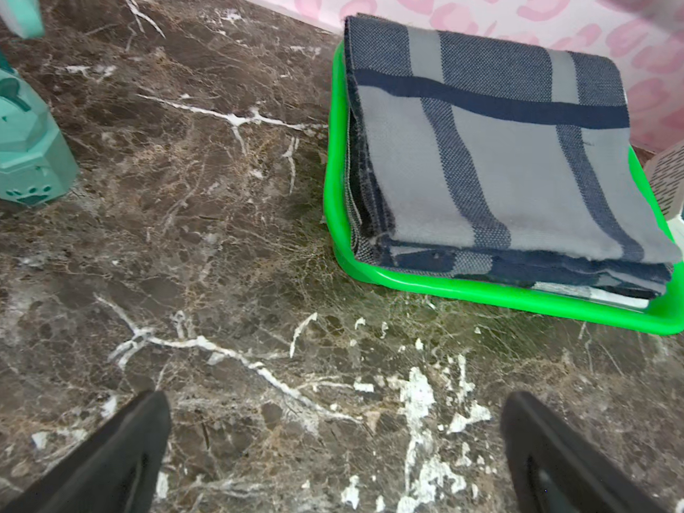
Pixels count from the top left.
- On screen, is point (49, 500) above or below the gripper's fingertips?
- Below
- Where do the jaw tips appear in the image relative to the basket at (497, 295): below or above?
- Below
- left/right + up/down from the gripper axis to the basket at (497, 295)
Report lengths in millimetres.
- Right by 125 mm, then down by 94 mm
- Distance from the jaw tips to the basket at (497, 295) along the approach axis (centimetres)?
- Approximately 15.5 cm
